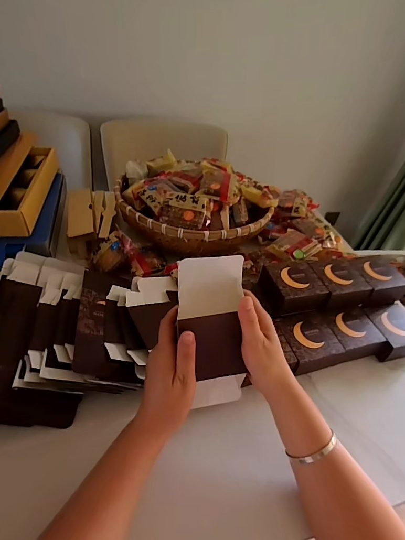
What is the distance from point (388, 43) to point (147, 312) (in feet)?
5.052

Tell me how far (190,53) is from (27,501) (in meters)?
1.502

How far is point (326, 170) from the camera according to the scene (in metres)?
1.571

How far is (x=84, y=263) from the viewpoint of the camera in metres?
0.628

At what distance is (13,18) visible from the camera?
0.971m

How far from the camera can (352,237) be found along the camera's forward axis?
65.21 inches

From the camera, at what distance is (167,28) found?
1.189m

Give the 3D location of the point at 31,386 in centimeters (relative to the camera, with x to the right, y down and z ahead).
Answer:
(-21.3, 14.4, 37.5)

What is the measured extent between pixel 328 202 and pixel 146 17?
1.186 metres

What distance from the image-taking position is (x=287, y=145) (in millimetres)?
1540

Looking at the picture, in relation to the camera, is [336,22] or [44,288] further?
[336,22]

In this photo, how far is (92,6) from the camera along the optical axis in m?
1.058

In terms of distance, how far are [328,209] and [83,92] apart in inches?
51.16

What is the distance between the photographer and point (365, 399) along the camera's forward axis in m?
0.478

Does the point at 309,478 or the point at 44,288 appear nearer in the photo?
the point at 309,478

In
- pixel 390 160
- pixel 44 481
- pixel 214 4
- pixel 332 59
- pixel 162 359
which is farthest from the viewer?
pixel 390 160

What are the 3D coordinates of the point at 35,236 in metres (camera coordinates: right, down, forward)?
(-0.305, -0.062, 0.551)

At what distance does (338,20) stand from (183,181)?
120.3 centimetres

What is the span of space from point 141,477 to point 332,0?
1678 millimetres

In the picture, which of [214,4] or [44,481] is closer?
[44,481]

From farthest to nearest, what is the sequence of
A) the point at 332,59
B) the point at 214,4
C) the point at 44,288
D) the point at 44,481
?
the point at 332,59 > the point at 214,4 > the point at 44,288 > the point at 44,481

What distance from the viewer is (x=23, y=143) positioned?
70.4 cm

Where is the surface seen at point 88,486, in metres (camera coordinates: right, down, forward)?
(-0.109, 0.208, 0.290)
